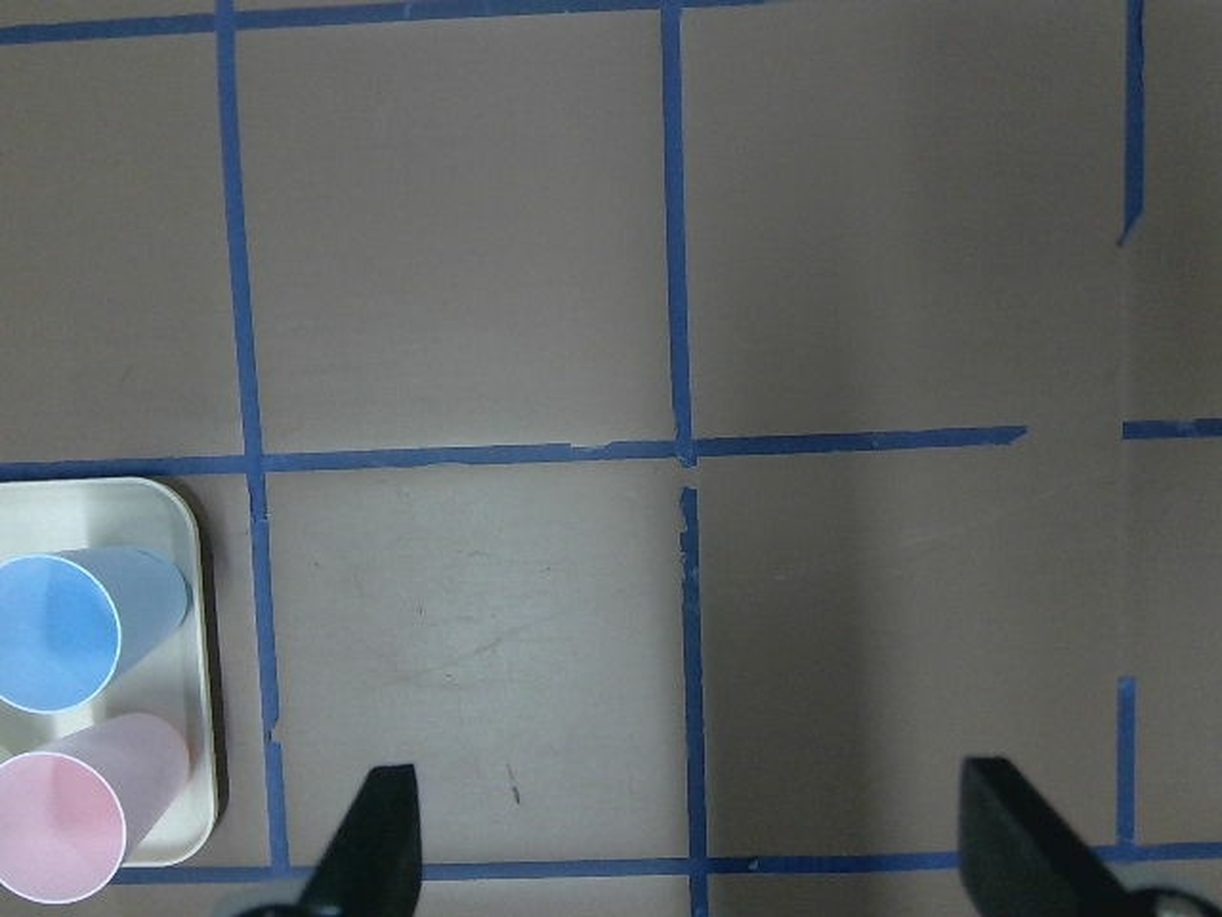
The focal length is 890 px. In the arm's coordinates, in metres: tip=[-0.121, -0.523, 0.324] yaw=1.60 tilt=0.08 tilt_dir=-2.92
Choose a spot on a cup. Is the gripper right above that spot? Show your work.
Cup: pixel (83, 797)
Going straight down, the gripper lands at: (653, 545)
Offset right in the picture ≈ -0.301 m
Offset up in the picture ≈ -0.123 m
Picture right, in the arm's axes = (cos(yaw), sin(yaw)) = (cos(1.60), sin(1.60)) = (-0.029, 1.000)
Picture up, in the arm's axes = (-sin(yaw), cos(yaw)) = (-1.000, -0.029)
Move = offset right × picture right + offset up × picture up = -0.301 × (-0.029, 1.000) + (-0.123) × (-1.000, -0.029) = (0.132, -0.297) m
New position = tip + move = (-0.121, -0.523) + (0.132, -0.297) = (0.011, -0.820) m
Distance to move = √(0.132² + (-0.297)²) = 0.325 m
Lined up (within 0.02 m)? 0.325 ≥ 0.02, so no
